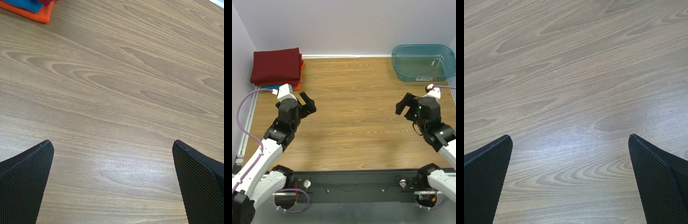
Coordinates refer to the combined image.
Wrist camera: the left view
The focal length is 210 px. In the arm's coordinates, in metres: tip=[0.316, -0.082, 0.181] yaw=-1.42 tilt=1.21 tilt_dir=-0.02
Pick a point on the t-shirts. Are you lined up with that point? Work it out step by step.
T-shirts: at (30, 13)
Going straight down, the gripper lands at: (67, 165)
Error right in the image ≈ -0.075 m
Error up in the image ≈ 0.216 m
Image right, in the arm's axes = (cos(yaw), sin(yaw)) = (cos(-1.42), sin(-1.42)) = (0.150, -0.989)
Image up, in the arm's axes = (-sin(yaw), cos(yaw)) = (0.989, 0.150)
Move = error right × image right + error up × image up = -0.075 × (0.150, -0.989) + 0.216 × (0.989, 0.150) = (0.202, 0.107) m
Target = tip + move = (0.316, -0.082) + (0.202, 0.107) = (0.518, 0.025) m
Length of the move = √(0.202² + 0.107²) = 0.229 m
Lined up (within 0.02 m)? 0.229 ≥ 0.02, so no
